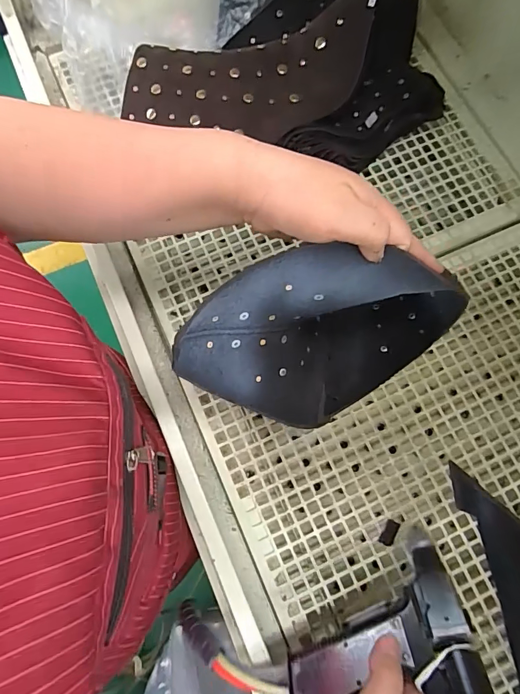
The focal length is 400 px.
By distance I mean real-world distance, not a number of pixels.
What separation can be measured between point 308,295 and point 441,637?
246 mm

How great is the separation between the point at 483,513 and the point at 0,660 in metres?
0.378

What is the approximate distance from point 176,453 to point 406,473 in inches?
8.58

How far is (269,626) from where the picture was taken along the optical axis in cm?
35.1

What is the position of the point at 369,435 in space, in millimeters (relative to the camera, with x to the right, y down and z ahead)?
(107, 86, 393)

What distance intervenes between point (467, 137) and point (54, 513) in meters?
0.560

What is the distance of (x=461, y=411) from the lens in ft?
1.311

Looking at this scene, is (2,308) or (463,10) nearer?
(2,308)

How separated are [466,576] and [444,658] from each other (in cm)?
12.1

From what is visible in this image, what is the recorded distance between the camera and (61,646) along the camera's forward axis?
0.519 ft

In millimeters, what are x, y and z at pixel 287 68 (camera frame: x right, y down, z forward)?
(28, -285, 410)

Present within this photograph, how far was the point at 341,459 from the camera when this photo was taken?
38.7 centimetres

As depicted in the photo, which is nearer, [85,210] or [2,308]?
[2,308]

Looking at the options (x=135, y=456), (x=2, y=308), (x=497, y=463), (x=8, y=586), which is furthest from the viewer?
(x=497, y=463)

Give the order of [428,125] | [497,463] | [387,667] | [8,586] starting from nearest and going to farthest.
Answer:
[8,586]
[387,667]
[497,463]
[428,125]

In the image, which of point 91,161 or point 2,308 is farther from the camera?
point 91,161

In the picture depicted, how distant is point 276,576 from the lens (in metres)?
0.363

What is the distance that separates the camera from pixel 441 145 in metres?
0.480

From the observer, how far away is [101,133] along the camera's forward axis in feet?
0.818

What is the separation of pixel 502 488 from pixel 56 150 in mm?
459

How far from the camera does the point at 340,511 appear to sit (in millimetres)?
376

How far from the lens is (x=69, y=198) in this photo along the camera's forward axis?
10.09 inches

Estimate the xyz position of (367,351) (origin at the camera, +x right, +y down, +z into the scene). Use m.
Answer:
(0.107, 0.005, 0.402)
